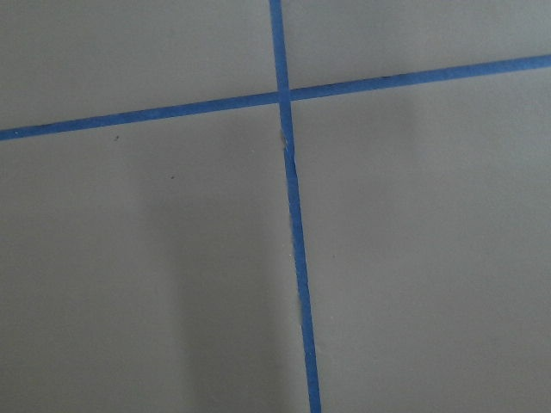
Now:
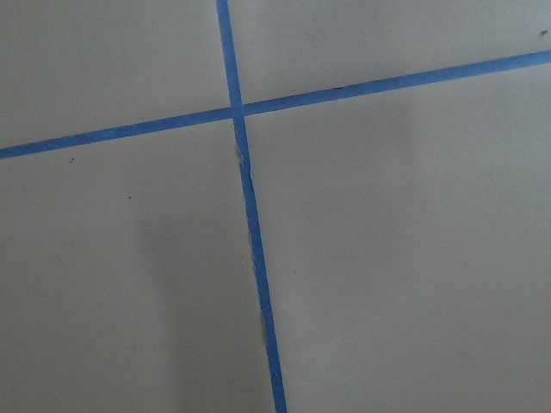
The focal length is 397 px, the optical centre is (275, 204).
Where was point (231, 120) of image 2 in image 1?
[277, 104]
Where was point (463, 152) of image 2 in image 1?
[506, 146]
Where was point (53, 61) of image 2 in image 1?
[101, 38]
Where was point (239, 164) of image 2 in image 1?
[284, 149]
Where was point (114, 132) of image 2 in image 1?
[159, 111]
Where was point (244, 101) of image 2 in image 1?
[291, 87]
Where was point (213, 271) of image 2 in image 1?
[253, 252]
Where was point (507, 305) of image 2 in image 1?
[539, 296]
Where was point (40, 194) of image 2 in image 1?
[85, 170]
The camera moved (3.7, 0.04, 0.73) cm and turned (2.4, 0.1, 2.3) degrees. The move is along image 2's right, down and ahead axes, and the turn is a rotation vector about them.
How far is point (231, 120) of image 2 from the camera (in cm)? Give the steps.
Same point in image 1: (277, 104)
Lens distortion: small
Corrected for the turn = (277, 104) rotated by (-2.4, -0.1, -2.3) degrees = (273, 122)
Disparity in x = 273 - 231 = 42 px
Pixels from centre = 273 - 275 = -2 px
Depth = (focal length · move right - pixels from centre · move ahead) / disparity = (397 · 3.7 - (-2) · 0.73) / 42 = (1468.9 - (-1.46)) / 42 = 1470.36 / 42 = 35.0 cm
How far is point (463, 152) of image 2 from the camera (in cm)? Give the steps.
Same point in image 1: (506, 146)
Lens distortion: small
Corrected for the turn = (506, 146) rotated by (-2.4, -0.1, -2.3) degrees = (502, 154)
Disparity in x = 502 - 463 = 39 px
Pixels from centre = 502 - 275 = 227 px
Depth = (focal length · move right - pixels from centre · move ahead) / disparity = (397 · 3.7 - 227 · 0.73) / 39 = (1468.9 - 165.71) / 39 = 1303.19 / 39 = 33.4 cm
